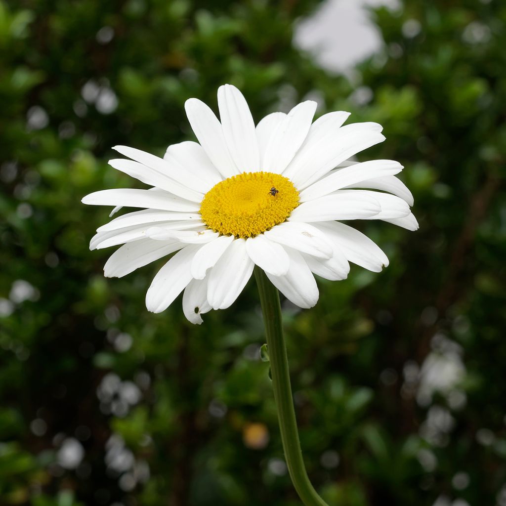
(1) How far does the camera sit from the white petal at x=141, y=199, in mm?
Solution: 232 mm
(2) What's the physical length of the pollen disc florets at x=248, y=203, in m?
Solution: 0.023 m
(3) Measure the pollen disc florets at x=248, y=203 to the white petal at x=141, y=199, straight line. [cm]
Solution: 2.8 cm
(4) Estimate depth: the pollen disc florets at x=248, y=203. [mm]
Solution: 221 mm
